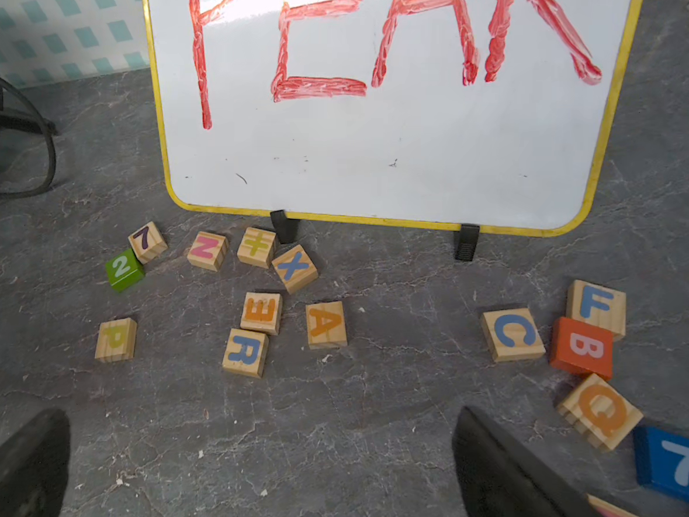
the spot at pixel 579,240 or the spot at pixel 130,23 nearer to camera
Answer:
the spot at pixel 579,240
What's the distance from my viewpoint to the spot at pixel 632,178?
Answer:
379 millimetres
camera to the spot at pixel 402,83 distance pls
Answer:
301 millimetres
